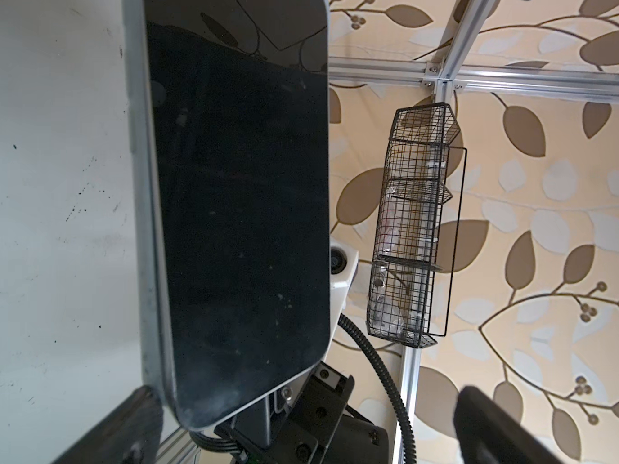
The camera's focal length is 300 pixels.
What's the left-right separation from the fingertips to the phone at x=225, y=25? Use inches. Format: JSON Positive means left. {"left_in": 0.9}
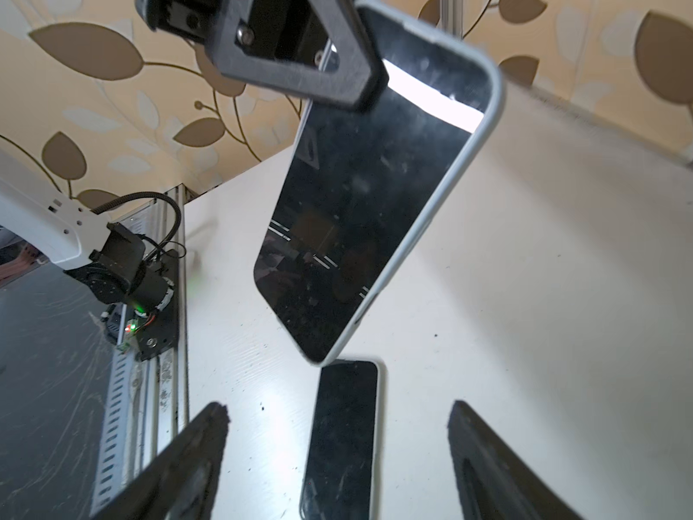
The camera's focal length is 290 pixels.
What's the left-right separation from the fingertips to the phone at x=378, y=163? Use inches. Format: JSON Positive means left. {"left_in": -0.7}
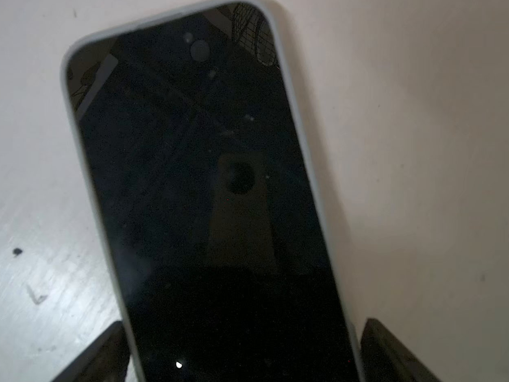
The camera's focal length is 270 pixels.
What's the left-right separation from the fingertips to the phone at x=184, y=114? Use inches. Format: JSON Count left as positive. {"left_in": 0.8}
